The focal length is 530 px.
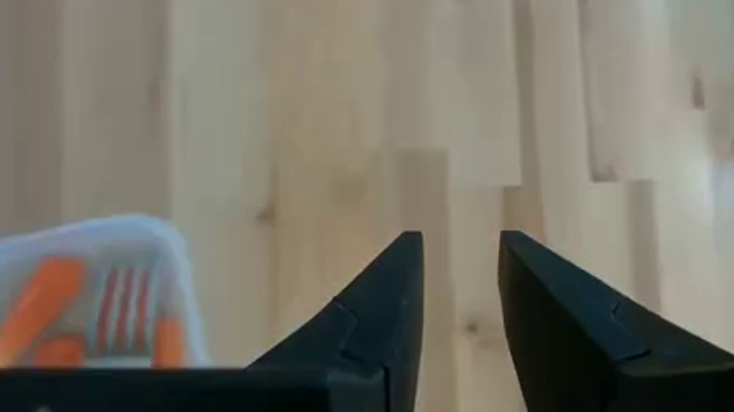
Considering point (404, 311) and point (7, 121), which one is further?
point (7, 121)

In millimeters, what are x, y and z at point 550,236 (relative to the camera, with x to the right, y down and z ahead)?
(103, 17, 291)

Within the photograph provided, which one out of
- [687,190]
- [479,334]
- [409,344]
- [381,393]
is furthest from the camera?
[687,190]

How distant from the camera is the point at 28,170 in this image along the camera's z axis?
0.242 meters

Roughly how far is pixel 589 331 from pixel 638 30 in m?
0.300

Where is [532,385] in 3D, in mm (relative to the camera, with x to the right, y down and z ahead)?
(27, 29, 88)

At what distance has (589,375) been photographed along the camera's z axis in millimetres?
67

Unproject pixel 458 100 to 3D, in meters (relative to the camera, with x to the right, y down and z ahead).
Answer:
(0.050, -0.057, 0.281)

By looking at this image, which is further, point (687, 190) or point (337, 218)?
point (687, 190)

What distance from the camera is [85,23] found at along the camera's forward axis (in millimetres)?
246

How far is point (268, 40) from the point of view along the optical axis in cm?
26.2

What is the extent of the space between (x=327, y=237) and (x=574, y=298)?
0.652 feet

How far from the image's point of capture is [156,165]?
0.252 metres

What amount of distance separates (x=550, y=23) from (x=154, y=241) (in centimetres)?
23.7

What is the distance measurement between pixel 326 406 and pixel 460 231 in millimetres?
252

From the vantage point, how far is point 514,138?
11.30 inches

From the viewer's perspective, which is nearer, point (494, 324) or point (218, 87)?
point (218, 87)

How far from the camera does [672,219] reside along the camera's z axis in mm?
307

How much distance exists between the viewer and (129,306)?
0.802 ft

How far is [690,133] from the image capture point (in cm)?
31.0

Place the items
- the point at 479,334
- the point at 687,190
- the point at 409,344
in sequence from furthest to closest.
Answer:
the point at 687,190
the point at 479,334
the point at 409,344

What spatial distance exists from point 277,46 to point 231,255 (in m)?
0.103

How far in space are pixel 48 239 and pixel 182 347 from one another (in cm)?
7.2
